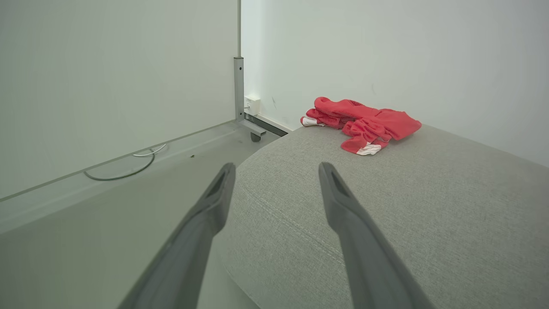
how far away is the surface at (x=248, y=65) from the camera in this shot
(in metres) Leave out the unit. 1.097
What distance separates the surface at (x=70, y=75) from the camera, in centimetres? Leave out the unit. 53.4
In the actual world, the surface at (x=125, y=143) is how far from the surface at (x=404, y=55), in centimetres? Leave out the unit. 98.2
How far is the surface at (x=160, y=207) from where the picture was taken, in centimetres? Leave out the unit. 63.3
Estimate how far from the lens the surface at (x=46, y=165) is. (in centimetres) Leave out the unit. 57.3
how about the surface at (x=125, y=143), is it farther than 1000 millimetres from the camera No
